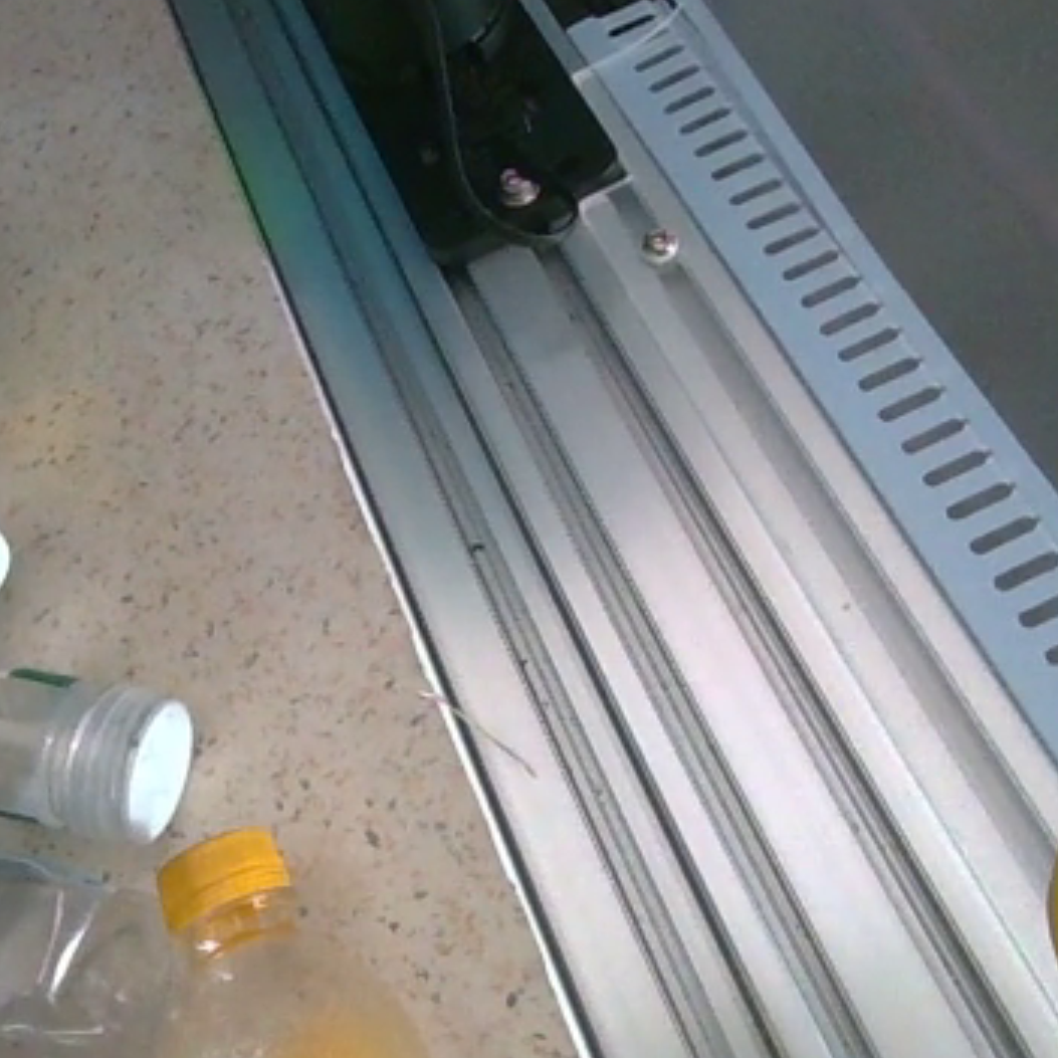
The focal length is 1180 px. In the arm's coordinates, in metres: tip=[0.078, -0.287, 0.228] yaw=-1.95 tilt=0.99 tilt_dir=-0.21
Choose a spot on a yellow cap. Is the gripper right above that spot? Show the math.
Yellow cap: pixel (227, 869)
Spot straight below the gripper: (698, 997)
Offset right in the image ≈ -0.103 m
Offset up in the image ≈ 0.026 m
Image right, in the arm's axes = (cos(yaw), sin(yaw)) = (cos(-1.95), sin(-1.95)) = (-0.370, -0.929)
Image up, in the arm's axes = (-sin(yaw), cos(yaw)) = (0.929, -0.370)
Move = offset right × image right + offset up × image up = -0.103 × (-0.370, -0.929) + 0.026 × (0.929, -0.370) = (0.062, 0.086) m
New position = tip + move = (0.078, -0.287) + (0.062, 0.086) = (0.140, -0.201) m
Length of the move = √(0.062² + 0.086²) = 0.106 m
Lined up (within 0.02 m)? 0.106 ≥ 0.02, so no
